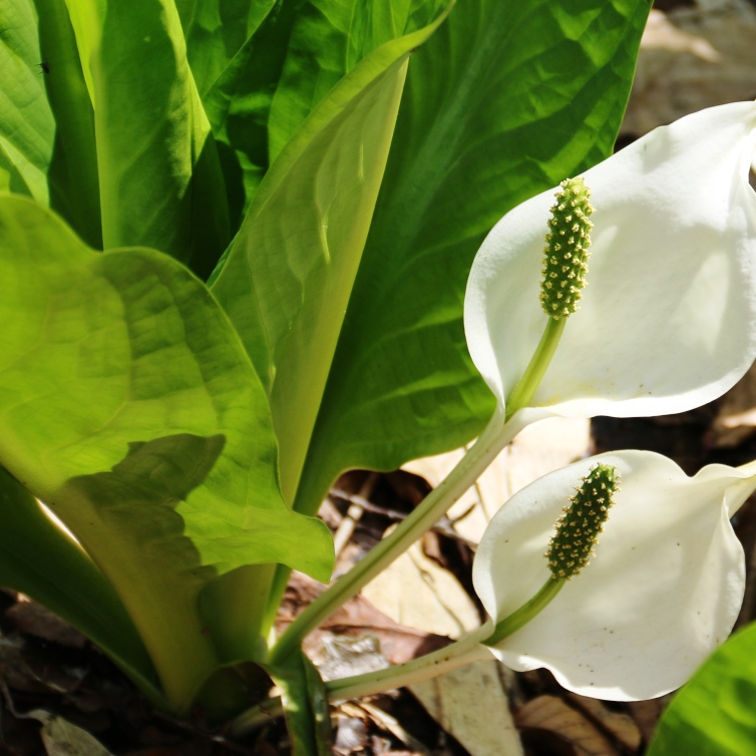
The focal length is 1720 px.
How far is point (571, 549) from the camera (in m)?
0.458
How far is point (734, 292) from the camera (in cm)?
46.9
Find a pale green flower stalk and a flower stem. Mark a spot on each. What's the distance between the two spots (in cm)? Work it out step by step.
Pale green flower stalk: pixel (634, 316), depth ≈ 47.6 cm
Flower stem: pixel (428, 502), depth ≈ 48.8 cm
Gap across the image ≈ 7.9 cm
Depth gap = 48.8 - 47.6 = 1.2 cm
Straight-line distance = sqrt(gap across the image^2 + depth gap^2) = sqrt(7.9^2 + 1.2^2) = 8.0 cm
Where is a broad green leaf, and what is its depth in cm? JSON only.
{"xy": [139, 95], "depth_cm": 44.9}
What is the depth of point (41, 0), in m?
0.489
